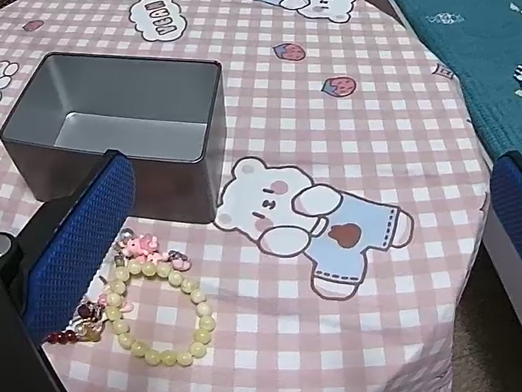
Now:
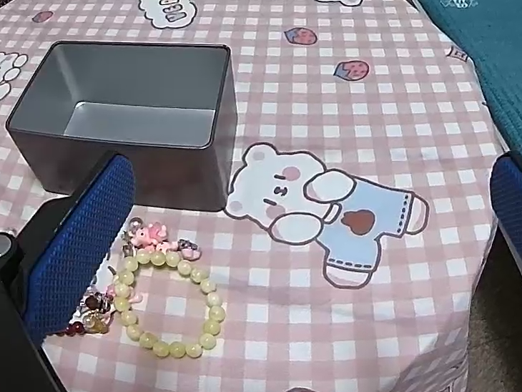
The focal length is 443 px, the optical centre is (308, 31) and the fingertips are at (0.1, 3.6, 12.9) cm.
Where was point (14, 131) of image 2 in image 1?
[7, 139]
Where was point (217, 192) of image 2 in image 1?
[207, 204]
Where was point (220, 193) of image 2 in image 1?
[210, 205]
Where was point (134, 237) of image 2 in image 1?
[126, 247]
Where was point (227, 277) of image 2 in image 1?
[217, 288]
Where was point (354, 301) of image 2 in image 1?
[341, 312]
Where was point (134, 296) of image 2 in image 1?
[125, 305]
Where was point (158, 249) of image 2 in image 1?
[149, 259]
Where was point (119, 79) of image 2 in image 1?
[110, 90]
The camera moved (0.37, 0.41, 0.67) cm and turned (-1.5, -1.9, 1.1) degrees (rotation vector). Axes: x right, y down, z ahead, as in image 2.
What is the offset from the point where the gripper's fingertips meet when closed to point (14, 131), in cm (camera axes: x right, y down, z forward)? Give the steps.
Match in image 1: (7, 139)
Lens distortion: too large to triangulate
Depth by eye ≈ 23.0 cm
Right of the camera ≈ -18.6 cm
Down from the camera ≈ 6.3 cm
From the fingertips = (right, down, depth) − fingertips = (-18.6, 6.3, 23.0) − (0.1, 3.6, 12.9) = (-18.7, 2.7, 10.1) cm
Between the fingers? no
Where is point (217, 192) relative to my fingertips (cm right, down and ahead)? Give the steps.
Match in image 1: (207, 204)
Lens distortion: too large to triangulate
Depth by eye ≈ 26.2 cm
Right of the camera ≈ -5.7 cm
Down from the camera ≈ 10.1 cm
From the fingertips = (right, down, depth) − fingertips = (-5.7, 10.1, 26.2) − (0.1, 3.6, 12.9) = (-5.8, 6.5, 13.3) cm
Between the fingers? no
